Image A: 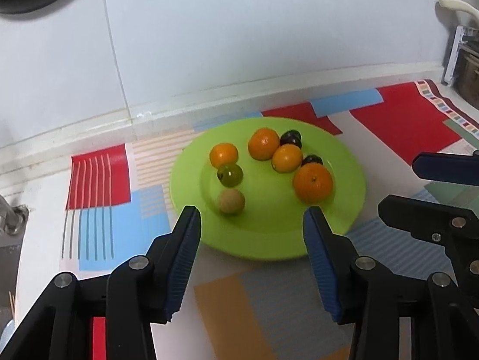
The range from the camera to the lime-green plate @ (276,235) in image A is 9.3 in.
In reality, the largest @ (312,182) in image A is 1.6 in wide.
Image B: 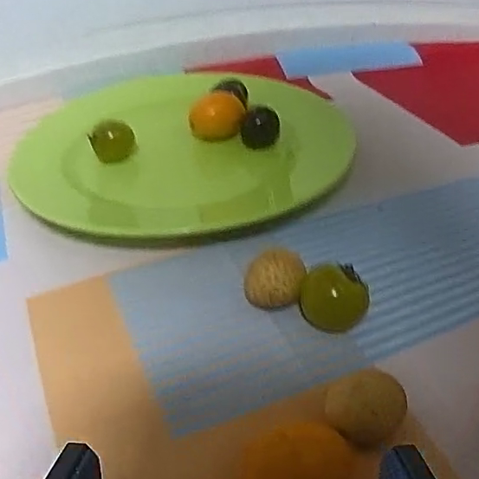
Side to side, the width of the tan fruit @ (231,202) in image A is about 1.1 in.
